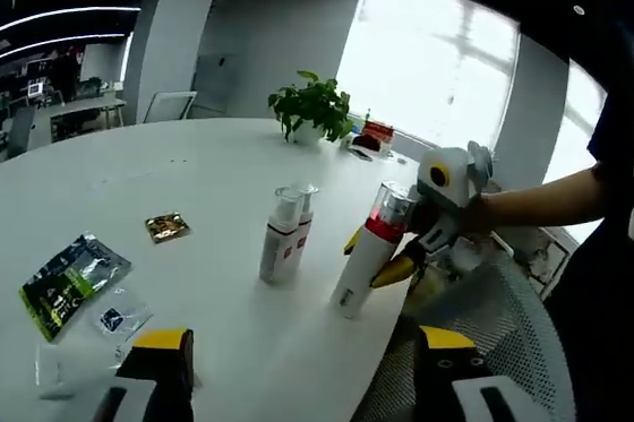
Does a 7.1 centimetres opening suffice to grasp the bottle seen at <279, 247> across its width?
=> yep
